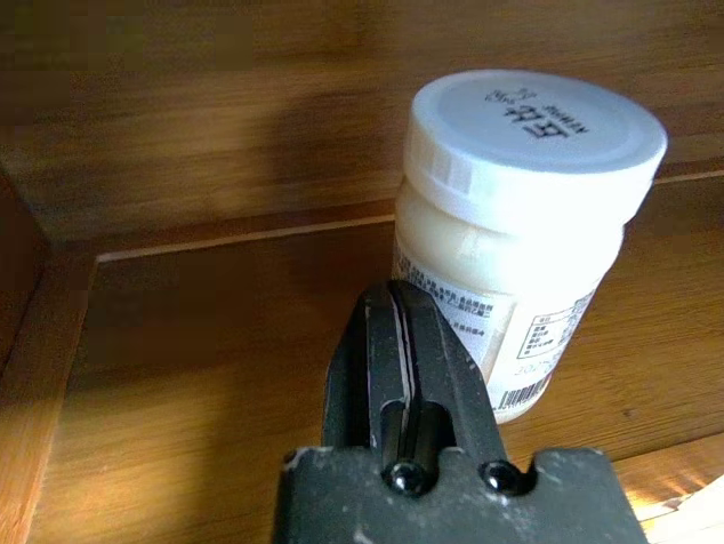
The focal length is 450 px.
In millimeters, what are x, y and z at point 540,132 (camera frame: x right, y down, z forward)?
(39, -31, 99)

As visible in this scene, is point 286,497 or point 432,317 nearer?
point 286,497

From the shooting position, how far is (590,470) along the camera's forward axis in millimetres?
62

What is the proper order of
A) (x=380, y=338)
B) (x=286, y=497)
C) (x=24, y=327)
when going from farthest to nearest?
(x=24, y=327)
(x=380, y=338)
(x=286, y=497)

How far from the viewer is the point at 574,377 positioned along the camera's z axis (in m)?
0.162

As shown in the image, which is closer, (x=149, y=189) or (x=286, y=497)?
(x=286, y=497)

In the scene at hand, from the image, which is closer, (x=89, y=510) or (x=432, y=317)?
(x=432, y=317)

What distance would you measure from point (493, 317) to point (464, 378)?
0.035m

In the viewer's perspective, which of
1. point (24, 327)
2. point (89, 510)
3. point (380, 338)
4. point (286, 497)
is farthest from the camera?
point (24, 327)

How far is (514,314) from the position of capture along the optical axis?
10.5 centimetres

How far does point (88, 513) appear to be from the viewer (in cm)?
12.8

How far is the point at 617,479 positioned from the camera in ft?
0.200

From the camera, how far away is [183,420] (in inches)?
5.93

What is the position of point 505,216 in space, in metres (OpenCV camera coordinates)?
(0.028, -0.011, 0.087)

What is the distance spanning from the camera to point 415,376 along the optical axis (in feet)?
0.243

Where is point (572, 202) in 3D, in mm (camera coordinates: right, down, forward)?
(40, -13, 84)

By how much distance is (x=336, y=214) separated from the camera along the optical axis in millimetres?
229

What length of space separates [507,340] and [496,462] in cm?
5.3

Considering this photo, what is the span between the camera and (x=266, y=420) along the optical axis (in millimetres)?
150

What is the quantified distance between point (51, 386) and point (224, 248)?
8.9cm

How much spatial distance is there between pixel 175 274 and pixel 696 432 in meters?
0.210

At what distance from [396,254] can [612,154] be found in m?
0.050

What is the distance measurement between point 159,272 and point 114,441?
0.082 meters
